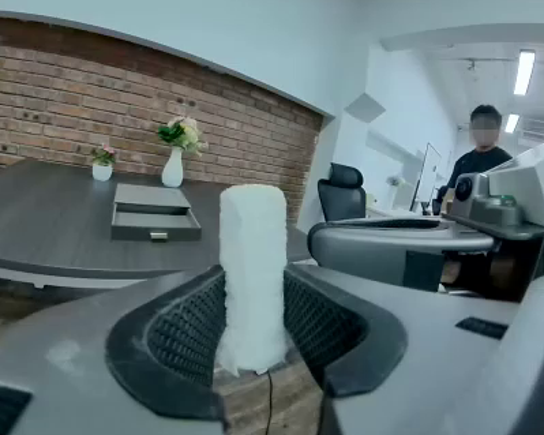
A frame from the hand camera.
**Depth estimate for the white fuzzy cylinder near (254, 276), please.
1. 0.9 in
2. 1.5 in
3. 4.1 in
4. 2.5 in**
3

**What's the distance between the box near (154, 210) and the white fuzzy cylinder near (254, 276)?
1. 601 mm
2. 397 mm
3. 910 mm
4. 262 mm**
1

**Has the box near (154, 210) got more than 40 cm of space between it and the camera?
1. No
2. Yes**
2

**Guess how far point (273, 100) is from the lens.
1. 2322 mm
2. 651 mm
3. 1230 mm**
3

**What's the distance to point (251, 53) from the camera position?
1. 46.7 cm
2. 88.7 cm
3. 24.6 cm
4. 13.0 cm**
2

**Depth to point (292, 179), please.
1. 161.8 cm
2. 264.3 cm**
1

